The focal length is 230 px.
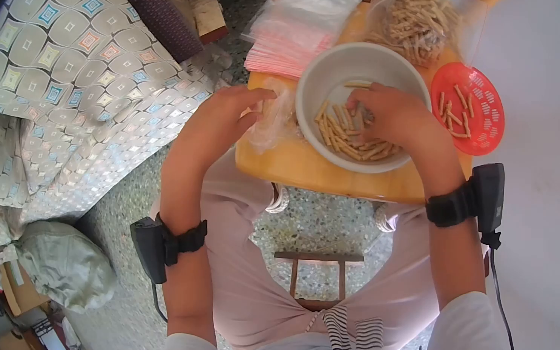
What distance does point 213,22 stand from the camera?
0.374m

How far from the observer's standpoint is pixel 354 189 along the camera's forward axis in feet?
1.167

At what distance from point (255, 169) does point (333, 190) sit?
132 millimetres

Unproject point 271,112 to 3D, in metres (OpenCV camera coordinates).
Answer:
(-0.012, -0.087, 0.316)

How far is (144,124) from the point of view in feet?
1.973

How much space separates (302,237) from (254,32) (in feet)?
2.200

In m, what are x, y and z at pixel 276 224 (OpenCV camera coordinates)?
(-0.014, 0.177, 0.823)

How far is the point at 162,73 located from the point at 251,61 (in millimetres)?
187

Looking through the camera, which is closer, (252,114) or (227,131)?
(227,131)

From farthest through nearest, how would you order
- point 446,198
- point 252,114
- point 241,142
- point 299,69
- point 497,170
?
1. point 241,142
2. point 299,69
3. point 252,114
4. point 446,198
5. point 497,170

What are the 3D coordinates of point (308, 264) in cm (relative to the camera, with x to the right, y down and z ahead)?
(9.8, 32.4, 79.1)

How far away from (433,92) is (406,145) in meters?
0.156

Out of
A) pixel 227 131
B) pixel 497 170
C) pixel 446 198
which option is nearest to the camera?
pixel 497 170

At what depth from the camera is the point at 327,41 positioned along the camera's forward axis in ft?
1.113

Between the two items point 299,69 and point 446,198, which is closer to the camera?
point 446,198

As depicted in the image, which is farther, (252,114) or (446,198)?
(252,114)

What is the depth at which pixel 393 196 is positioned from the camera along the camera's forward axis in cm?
35.0

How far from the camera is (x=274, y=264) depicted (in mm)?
823

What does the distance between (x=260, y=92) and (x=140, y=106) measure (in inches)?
16.03

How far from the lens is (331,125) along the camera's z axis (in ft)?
1.146

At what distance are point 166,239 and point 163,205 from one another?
43 millimetres

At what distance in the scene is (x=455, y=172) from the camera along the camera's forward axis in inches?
7.64

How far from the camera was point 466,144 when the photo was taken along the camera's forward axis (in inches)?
11.41
